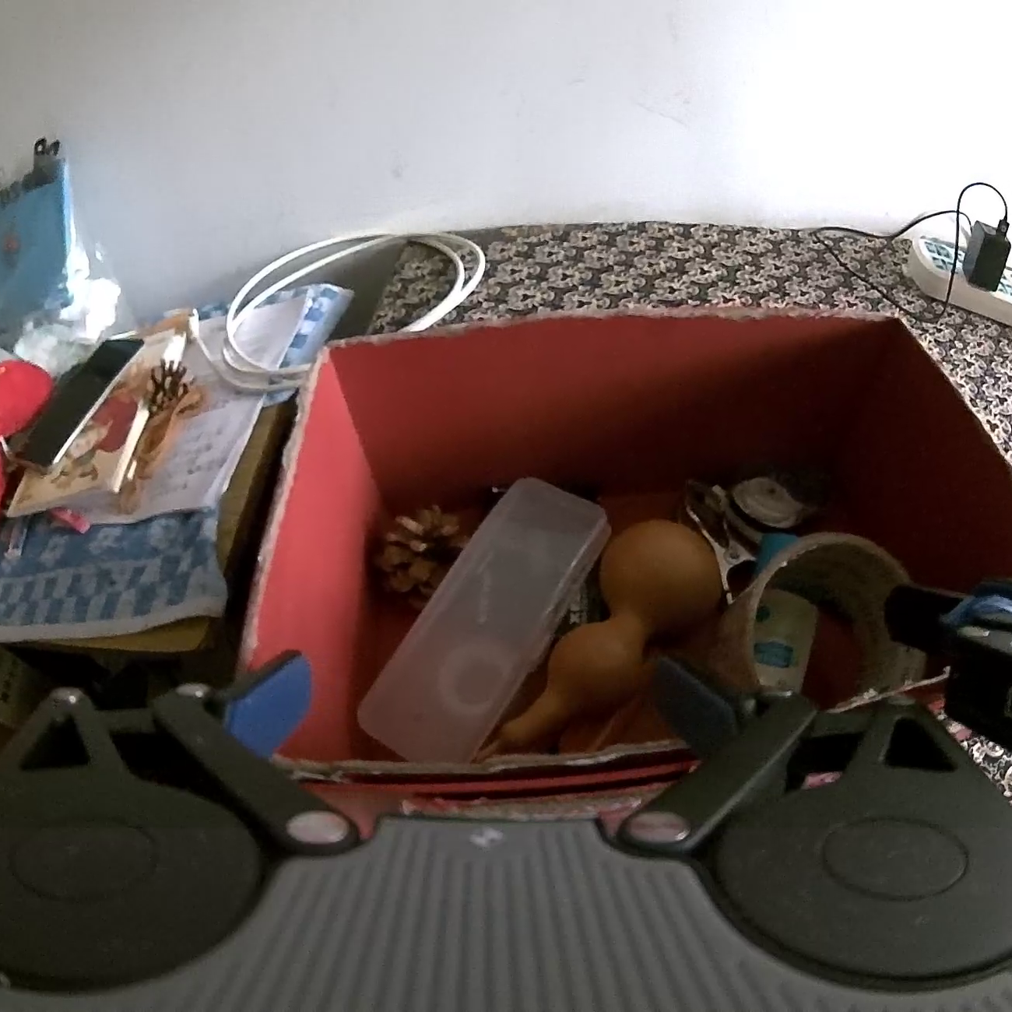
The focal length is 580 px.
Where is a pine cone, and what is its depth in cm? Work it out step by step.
Position in the image: (419, 546)
Edge pixels: (390, 591), (443, 512)
Size in pixels = sqrt((443 - 390)^2 + (591 - 512)^2) = 95 px
True size: about 4.6 cm
Depth = focal length * true size / size in pixels = 580 * 4.6 / 95 = 28.1 cm
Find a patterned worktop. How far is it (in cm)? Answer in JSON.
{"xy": [707, 265], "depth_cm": 49.0}
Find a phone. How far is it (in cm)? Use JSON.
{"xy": [76, 405], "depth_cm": 42.2}
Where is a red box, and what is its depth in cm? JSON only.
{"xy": [629, 405], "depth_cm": 27.5}
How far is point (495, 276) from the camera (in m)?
0.502
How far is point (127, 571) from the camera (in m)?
0.353
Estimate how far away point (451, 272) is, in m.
0.514
